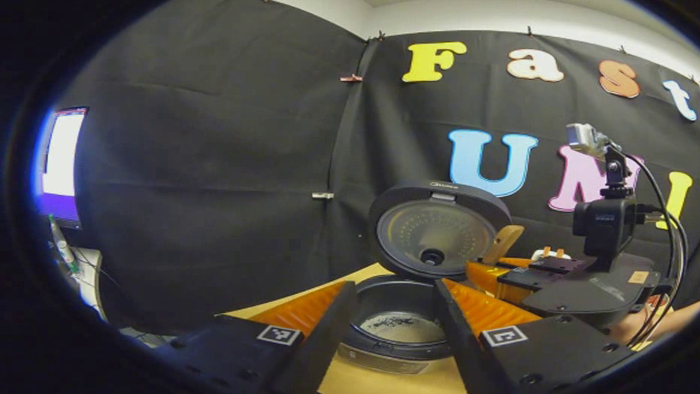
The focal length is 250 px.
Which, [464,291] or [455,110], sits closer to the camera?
[464,291]

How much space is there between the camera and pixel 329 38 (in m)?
0.95

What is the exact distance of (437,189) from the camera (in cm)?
30.8

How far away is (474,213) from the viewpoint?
0.30 meters

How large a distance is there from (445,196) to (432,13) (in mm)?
1289

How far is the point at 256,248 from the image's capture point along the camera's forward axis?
102.5cm

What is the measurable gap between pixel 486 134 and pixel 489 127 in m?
0.04

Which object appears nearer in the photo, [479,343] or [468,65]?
[479,343]

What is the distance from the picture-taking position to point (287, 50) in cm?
84.5

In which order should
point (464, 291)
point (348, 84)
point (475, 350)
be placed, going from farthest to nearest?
1. point (348, 84)
2. point (464, 291)
3. point (475, 350)

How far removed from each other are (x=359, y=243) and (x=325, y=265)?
0.928 ft

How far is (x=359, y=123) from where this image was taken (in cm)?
108.8

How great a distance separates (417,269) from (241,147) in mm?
811

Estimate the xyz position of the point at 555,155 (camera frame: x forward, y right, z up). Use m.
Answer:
(0.611, 0.721, 0.169)

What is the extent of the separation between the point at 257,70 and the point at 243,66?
6.5cm

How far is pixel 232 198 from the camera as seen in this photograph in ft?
2.97

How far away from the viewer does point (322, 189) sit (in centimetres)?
120.4

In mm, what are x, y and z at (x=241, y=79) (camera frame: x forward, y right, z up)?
(772, -453, 506)

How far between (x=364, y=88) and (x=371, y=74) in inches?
3.40

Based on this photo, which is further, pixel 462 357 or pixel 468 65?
pixel 468 65

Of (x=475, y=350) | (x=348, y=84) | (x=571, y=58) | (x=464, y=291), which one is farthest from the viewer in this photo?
(x=348, y=84)

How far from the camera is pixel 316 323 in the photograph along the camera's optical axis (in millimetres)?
95

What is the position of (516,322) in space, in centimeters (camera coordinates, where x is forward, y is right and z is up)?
(7.5, 7.0, -6.7)
